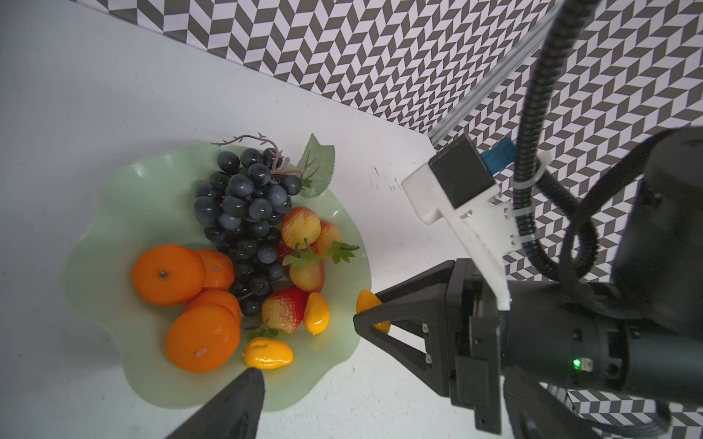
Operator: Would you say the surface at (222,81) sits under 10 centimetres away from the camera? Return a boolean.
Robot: false
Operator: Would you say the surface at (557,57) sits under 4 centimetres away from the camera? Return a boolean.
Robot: false
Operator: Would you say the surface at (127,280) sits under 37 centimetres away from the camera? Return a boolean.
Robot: true
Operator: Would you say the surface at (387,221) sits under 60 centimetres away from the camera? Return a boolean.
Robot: true
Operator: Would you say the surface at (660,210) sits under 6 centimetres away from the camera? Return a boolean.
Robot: false
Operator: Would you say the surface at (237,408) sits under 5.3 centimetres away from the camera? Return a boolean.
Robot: false
